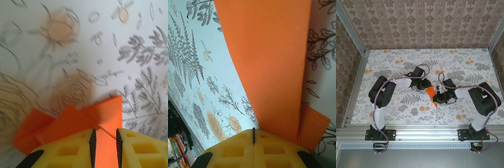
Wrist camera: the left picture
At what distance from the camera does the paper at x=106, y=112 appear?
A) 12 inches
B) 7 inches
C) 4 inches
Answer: C
